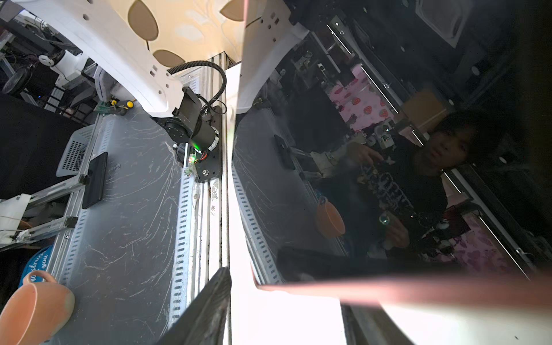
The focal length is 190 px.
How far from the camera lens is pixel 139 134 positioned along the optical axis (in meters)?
0.61

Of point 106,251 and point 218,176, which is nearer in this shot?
point 218,176

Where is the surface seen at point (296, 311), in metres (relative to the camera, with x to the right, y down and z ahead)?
(0.025, 0.205, 0.299)

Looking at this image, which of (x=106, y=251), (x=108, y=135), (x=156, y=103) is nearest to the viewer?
(x=156, y=103)

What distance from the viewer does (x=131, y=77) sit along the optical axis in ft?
0.94

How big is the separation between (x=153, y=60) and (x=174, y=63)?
360mm

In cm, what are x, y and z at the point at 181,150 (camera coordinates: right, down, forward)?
(-25.5, -4.5, 49.7)

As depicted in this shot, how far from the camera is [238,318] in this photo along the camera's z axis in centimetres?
32.4

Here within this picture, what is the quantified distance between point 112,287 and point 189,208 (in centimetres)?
24.1

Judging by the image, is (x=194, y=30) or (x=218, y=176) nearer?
(x=218, y=176)

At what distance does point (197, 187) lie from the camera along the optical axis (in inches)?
17.69

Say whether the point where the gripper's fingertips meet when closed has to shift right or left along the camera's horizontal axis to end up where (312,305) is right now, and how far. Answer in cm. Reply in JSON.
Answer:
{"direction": "right", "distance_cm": 4.9}

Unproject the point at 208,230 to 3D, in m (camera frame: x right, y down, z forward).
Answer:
(-0.150, 0.119, 0.404)

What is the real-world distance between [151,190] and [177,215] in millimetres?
126

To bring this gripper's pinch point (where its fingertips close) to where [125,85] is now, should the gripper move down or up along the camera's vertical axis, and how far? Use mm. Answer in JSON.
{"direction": "up", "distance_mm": 172}

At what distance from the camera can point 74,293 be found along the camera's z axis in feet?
1.53

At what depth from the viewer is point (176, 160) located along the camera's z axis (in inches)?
19.98

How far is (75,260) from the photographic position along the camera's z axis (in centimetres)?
50.9

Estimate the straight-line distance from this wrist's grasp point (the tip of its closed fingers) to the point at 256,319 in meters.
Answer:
0.28

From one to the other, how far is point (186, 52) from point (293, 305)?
673 millimetres

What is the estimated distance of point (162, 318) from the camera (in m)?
0.37

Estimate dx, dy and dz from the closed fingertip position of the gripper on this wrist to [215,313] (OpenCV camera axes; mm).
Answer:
(-28, 6, -15)

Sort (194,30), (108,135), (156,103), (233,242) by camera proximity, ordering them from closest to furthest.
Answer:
(156,103)
(233,242)
(194,30)
(108,135)

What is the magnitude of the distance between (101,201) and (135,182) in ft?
0.42

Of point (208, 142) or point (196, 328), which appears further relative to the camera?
point (208, 142)

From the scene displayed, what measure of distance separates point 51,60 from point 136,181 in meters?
0.88

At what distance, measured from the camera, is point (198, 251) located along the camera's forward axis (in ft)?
1.28
